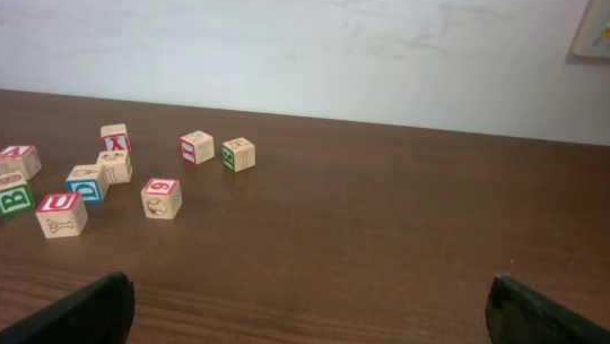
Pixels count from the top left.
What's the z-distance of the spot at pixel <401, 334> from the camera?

28.2 centimeters

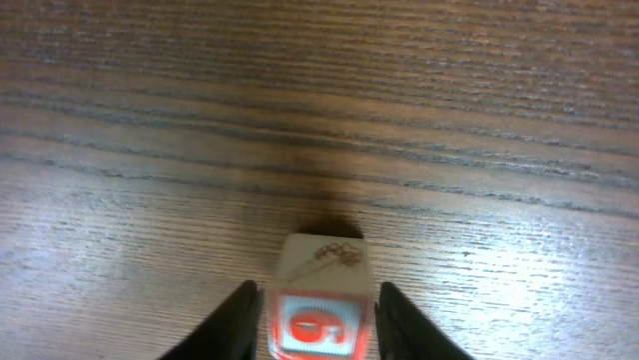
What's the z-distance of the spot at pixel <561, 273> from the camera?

11.8 centimeters

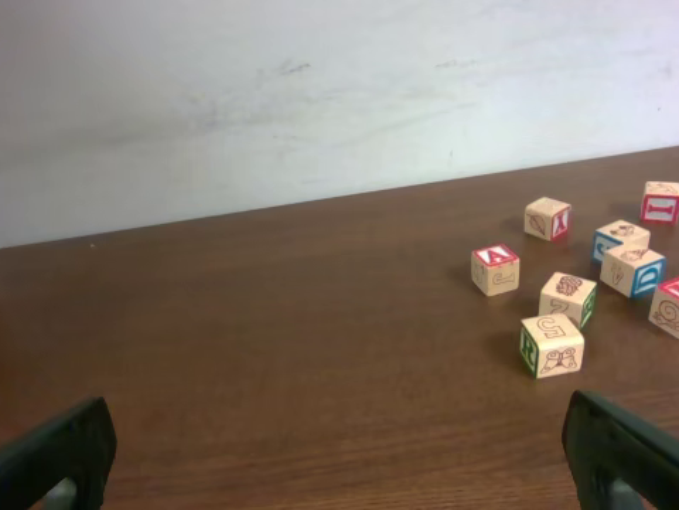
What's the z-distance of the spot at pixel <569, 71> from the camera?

55.8 centimeters

